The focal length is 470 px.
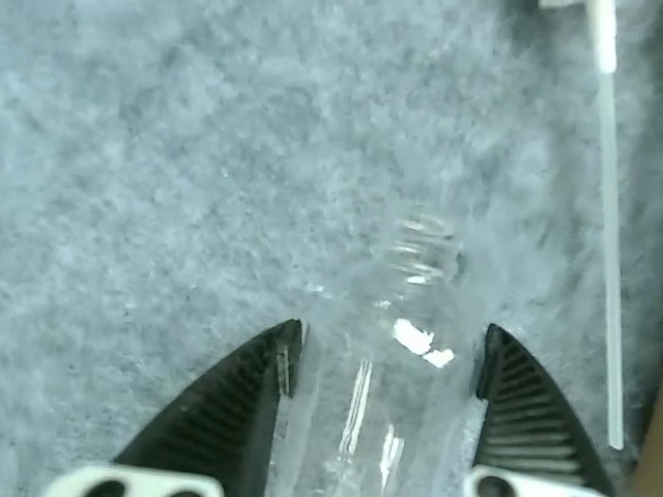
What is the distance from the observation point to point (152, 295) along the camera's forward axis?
0.415ft

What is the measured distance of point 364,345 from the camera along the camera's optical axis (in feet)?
0.413

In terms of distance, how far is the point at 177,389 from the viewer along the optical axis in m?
0.135

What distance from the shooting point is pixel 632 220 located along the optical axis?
0.124 metres

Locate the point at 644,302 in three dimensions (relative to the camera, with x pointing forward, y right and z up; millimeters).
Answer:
(130, 84, -15)

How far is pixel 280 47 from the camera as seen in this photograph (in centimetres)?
11.1

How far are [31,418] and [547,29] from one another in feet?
0.572

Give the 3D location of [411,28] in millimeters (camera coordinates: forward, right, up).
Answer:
(111, 16, 52)

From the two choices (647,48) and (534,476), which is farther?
(647,48)

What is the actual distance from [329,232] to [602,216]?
72 millimetres

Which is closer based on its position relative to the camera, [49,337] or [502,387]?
[502,387]

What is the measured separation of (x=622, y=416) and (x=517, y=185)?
0.264 feet

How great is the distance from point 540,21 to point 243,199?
0.084 meters

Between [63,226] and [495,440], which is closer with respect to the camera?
[495,440]

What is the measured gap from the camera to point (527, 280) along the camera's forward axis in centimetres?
12.8

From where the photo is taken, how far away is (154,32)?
109 mm

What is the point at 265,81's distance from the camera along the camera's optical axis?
113 millimetres

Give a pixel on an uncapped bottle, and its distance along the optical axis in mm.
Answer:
[363, 436], 131 mm
